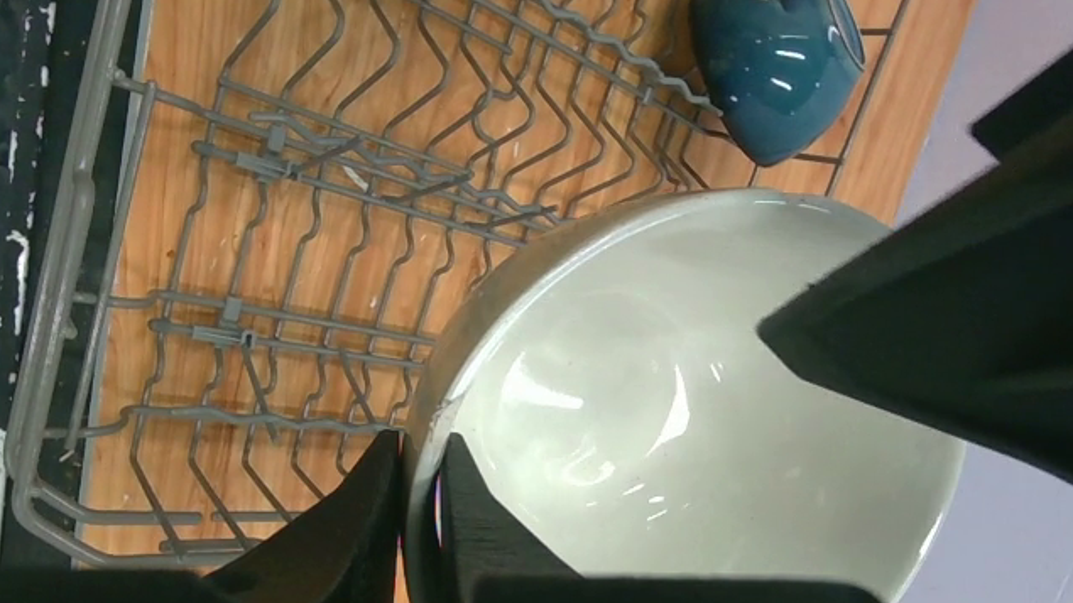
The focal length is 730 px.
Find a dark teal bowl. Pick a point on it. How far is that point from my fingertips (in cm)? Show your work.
Where the fingertips would meet: pixel (422, 446), depth ~ 14.9 cm
Dark teal bowl: pixel (773, 24), depth ~ 39.9 cm
Forward = object depth - fingertip depth = 39.9 - 14.9 = 25.0 cm
Right of the fingertips ~ 18.4 cm
Down from the fingertips ~ -20.0 cm
Distance = sqrt(forward**2 + right**2 + down**2) = sqrt(25.0**2 + 18.4**2 + (-20.0)**2) = 36.9 cm
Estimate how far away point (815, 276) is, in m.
0.152
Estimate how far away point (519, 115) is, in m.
0.425
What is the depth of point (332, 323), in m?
0.392
